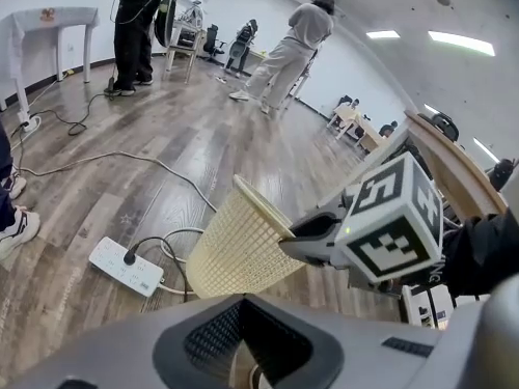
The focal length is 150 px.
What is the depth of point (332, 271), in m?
0.70
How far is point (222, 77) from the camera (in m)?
2.37
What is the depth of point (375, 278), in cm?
10.9
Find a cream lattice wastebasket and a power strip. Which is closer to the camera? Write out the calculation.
Cream lattice wastebasket: at (237, 255), depth ~ 25.2 cm
Power strip: at (142, 276), depth ~ 38.5 cm
Comparison: 25.2 < 38.5
Closer: cream lattice wastebasket
